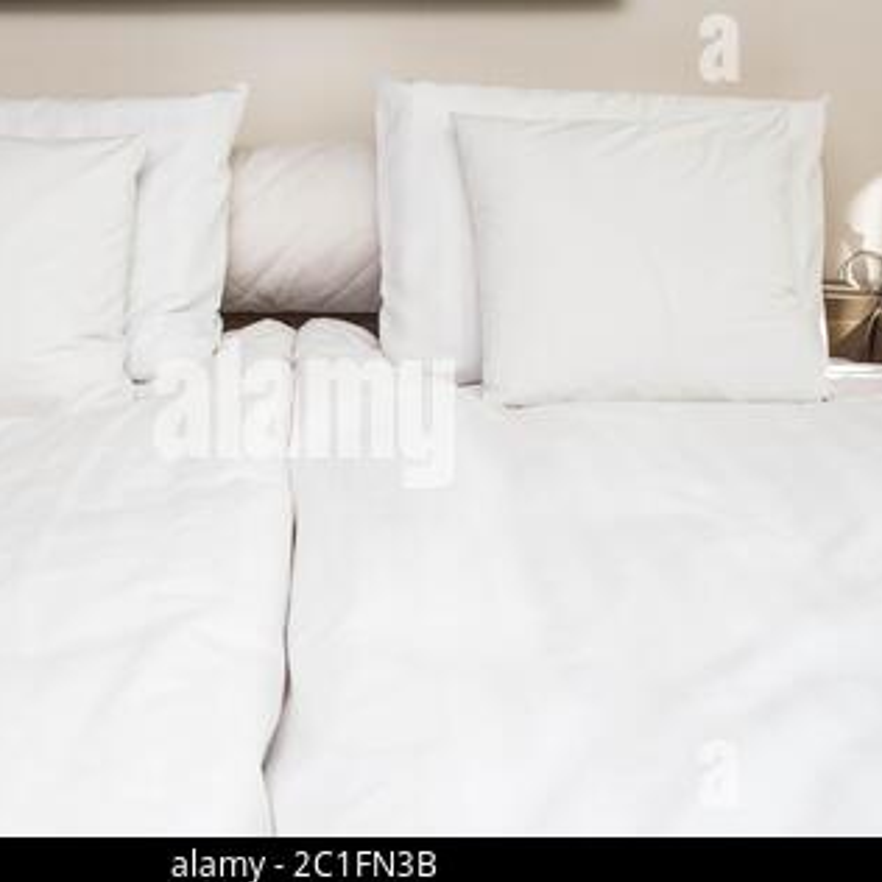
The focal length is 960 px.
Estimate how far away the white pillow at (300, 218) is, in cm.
165.2
